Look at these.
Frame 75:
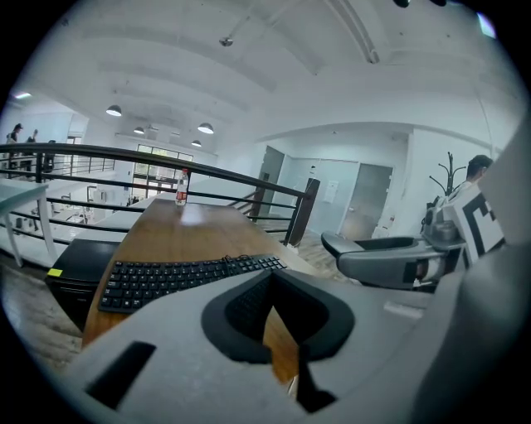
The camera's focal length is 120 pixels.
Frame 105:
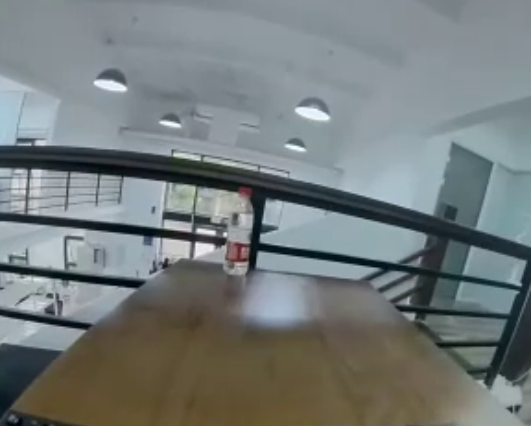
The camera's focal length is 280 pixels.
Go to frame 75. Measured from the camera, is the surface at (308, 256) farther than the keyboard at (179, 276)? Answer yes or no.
Yes.

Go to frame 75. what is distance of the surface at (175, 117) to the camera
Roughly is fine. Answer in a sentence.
I'd estimate 4.1 m.

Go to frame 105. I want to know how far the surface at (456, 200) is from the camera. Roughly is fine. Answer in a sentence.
The depth is 3.6 m.

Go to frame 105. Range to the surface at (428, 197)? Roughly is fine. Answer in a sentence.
I'd estimate 3.5 m.

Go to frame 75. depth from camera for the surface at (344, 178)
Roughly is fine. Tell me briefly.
About 3.2 m from the camera.

